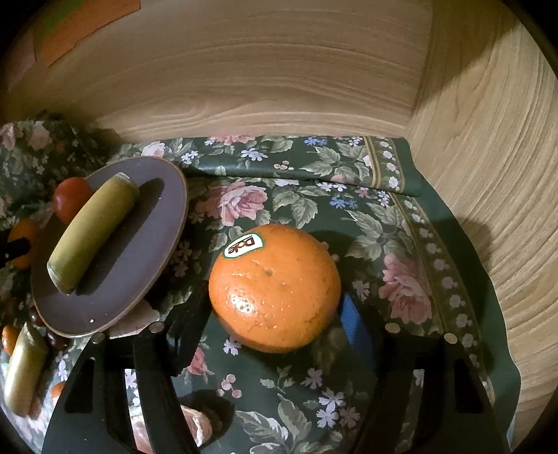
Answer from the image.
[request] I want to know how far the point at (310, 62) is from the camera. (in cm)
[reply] 17.0 cm.
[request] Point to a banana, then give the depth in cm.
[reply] (91, 231), 12.3 cm
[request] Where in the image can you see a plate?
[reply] (140, 272)
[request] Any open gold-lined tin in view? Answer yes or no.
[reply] No.
